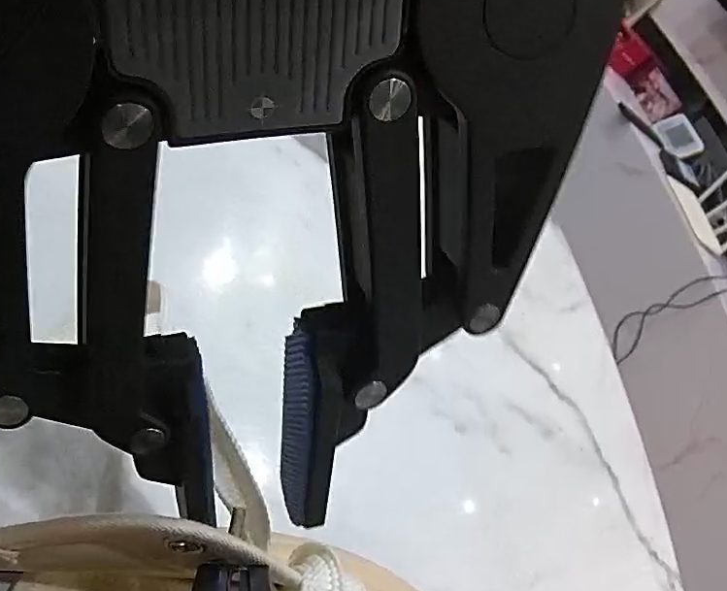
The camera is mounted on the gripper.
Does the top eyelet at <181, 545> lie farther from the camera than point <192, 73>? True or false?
True
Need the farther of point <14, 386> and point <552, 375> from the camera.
Point <552, 375>
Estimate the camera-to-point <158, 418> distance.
12.8 cm
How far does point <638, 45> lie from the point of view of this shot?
191.9 cm
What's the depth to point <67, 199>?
29.8 cm
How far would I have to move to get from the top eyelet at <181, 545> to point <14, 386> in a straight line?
6.0 cm
